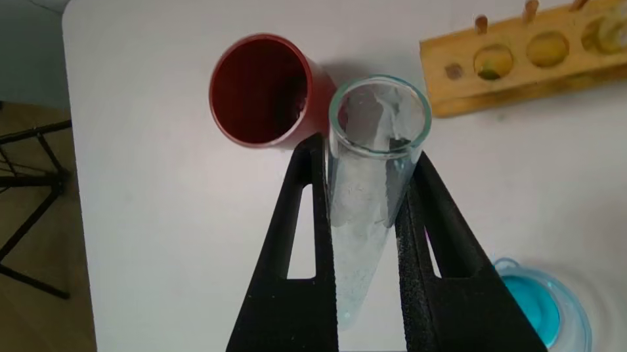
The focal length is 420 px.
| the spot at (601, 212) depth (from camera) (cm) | 31 |
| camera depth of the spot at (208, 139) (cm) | 42 |
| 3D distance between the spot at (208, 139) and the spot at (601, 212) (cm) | 34 |
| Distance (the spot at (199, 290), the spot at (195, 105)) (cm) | 19 |
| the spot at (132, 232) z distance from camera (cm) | 46 |
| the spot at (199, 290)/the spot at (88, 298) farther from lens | spot at (88, 298) |
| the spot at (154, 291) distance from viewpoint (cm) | 44 |
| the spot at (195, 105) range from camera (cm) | 43 |
